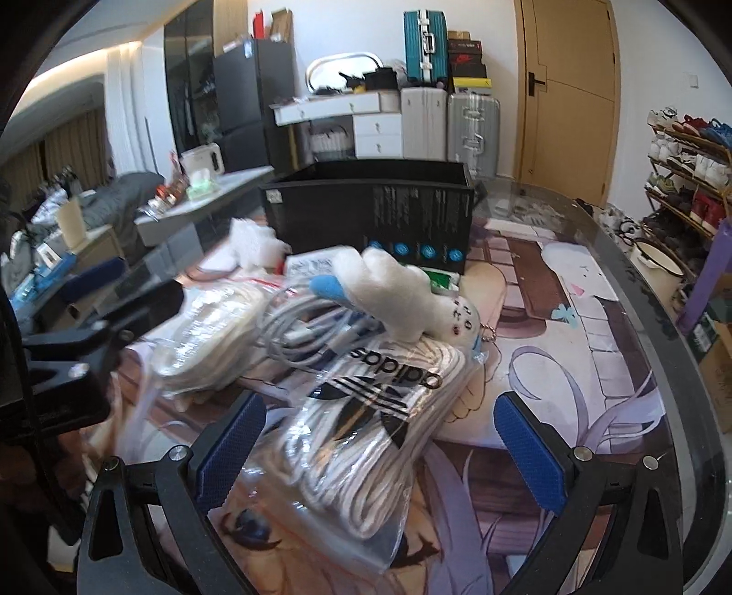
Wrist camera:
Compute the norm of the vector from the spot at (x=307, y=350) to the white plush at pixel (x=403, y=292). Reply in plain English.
I get 6.7 cm.

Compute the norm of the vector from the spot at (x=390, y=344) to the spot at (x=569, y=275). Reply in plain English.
I get 20.5 cm.

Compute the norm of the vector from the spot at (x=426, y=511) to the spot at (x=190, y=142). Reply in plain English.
I get 321.9 cm.

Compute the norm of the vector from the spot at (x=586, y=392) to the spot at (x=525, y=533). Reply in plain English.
I get 9.2 cm.

